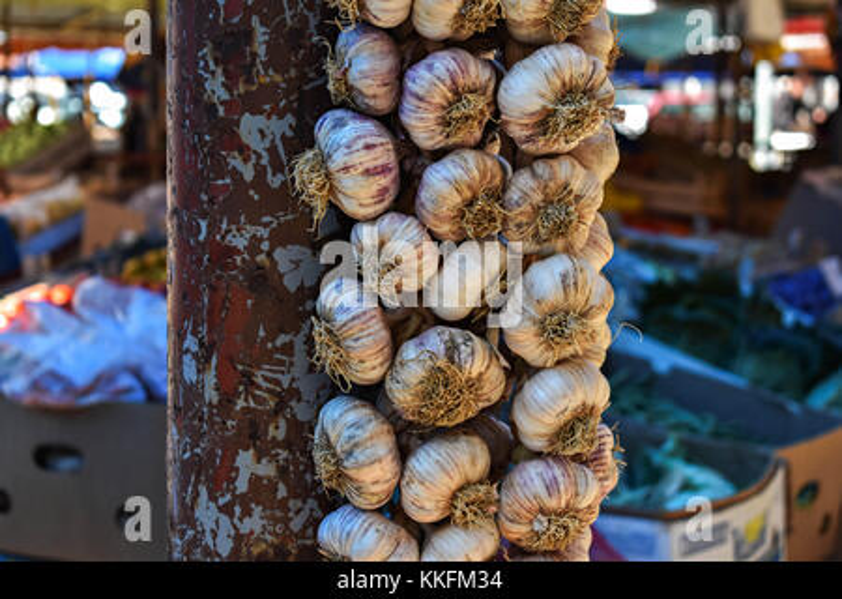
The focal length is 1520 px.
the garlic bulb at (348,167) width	0.058 metres
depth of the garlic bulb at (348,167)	0.736 metres
